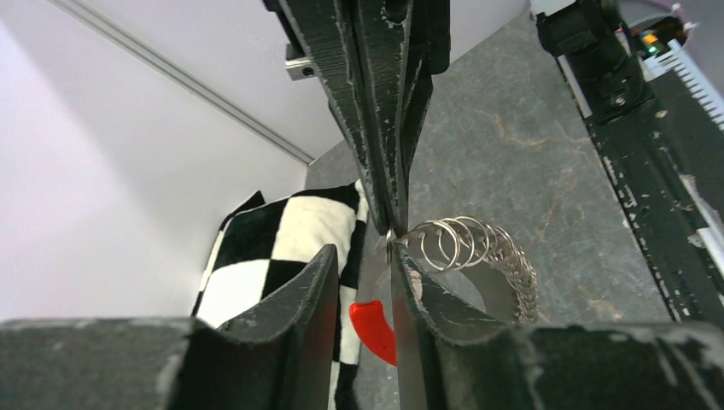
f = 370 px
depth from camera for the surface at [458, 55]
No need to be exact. Around 86 cm
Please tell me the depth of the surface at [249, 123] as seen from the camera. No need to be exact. Around 104 cm
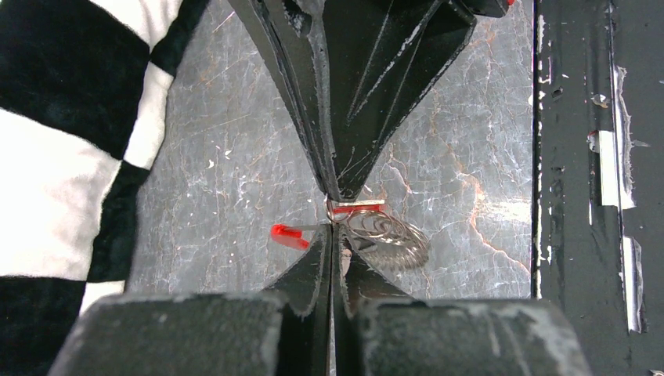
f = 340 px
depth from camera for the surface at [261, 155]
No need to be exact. Around 40 cm
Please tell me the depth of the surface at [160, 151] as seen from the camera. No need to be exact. Around 44 cm
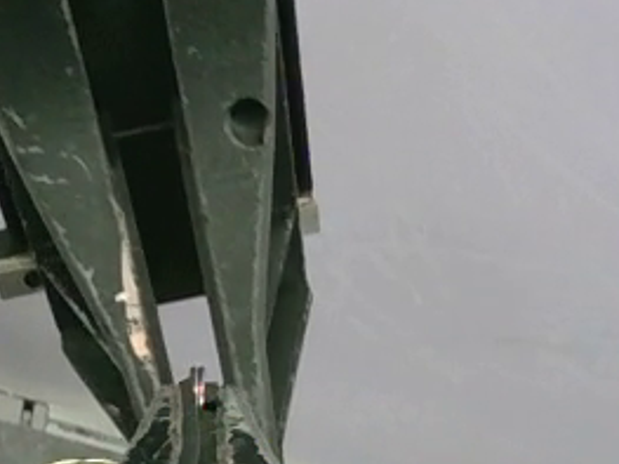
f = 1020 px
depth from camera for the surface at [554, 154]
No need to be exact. Around 71 cm
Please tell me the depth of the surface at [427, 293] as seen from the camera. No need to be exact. Around 76 cm
